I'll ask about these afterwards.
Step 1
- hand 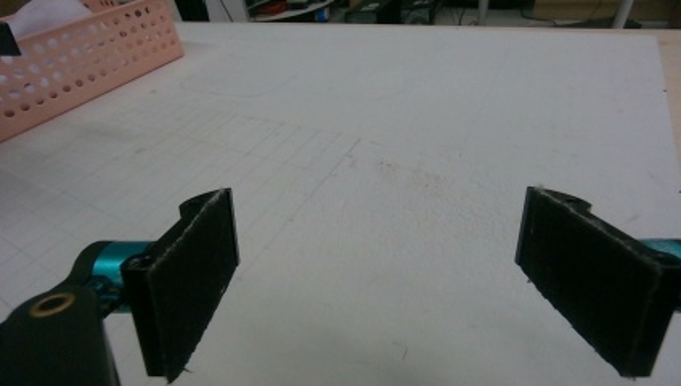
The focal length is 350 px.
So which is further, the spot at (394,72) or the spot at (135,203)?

spot at (394,72)

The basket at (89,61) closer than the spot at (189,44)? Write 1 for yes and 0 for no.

1

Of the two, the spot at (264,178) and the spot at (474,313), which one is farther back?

spot at (264,178)

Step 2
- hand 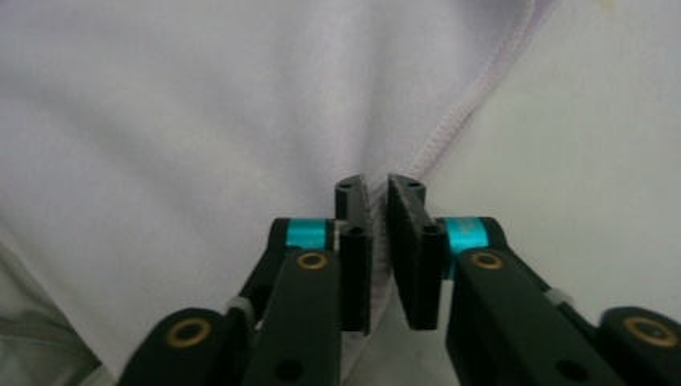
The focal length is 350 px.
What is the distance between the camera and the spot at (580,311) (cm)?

9.8

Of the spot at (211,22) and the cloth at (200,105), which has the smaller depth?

cloth at (200,105)

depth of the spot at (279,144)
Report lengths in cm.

13.8

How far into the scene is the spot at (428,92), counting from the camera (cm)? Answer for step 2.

13.5

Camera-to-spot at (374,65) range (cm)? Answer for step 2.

15.6

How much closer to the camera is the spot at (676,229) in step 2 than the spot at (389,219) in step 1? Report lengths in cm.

10.3

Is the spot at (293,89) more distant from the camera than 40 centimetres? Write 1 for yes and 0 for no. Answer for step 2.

0

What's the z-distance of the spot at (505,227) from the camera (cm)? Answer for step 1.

18.9

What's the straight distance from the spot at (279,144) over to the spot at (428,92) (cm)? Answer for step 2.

6.1

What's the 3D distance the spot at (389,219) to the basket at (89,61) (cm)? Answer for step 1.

41.8

